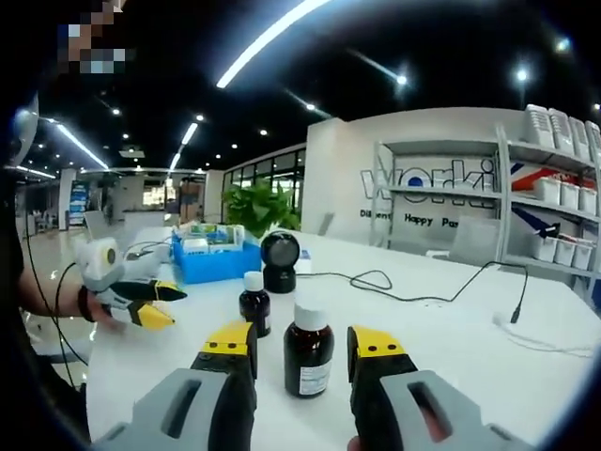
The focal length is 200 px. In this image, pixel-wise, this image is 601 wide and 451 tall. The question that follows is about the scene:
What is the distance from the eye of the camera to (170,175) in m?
4.996

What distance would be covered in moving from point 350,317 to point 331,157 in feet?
10.278

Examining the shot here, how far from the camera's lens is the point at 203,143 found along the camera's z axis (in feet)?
14.554

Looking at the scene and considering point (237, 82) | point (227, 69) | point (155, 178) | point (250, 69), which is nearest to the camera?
point (227, 69)

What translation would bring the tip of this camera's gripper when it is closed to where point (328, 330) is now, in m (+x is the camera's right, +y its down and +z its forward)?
(0.006, 0.031, 0.031)

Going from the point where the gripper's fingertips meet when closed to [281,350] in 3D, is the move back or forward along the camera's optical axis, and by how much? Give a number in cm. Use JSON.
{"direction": "forward", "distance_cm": 11.2}

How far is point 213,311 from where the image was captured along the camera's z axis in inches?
12.52

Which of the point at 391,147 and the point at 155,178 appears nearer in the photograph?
the point at 391,147

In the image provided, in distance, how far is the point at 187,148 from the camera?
463.8 centimetres

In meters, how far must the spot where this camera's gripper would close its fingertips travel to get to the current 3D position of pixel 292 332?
0.051

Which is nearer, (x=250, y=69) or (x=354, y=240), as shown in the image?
(x=250, y=69)

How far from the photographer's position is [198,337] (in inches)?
9.23

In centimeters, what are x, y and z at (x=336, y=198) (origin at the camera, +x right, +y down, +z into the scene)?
(46.1, -53.4, 323.8)

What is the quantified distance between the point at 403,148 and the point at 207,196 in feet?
19.165

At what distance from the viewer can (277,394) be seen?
0.160 m

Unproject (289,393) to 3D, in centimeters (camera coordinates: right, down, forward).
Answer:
(-2.1, 17.6, 16.3)

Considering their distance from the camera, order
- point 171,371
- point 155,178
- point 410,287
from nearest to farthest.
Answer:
1. point 171,371
2. point 410,287
3. point 155,178

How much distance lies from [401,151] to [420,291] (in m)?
2.400

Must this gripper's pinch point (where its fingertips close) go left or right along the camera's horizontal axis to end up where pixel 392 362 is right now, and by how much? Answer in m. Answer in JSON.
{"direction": "right", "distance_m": 0.024}

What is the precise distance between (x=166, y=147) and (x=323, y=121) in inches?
175.13

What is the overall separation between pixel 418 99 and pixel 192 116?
4.029 meters

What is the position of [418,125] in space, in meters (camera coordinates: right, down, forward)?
(1.550, -1.495, 2.215)

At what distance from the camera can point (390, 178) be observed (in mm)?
2519

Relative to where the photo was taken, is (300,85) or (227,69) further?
(300,85)

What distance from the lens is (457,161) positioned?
6.102 feet

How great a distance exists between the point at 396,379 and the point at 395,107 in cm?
336.2

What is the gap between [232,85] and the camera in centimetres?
227.4
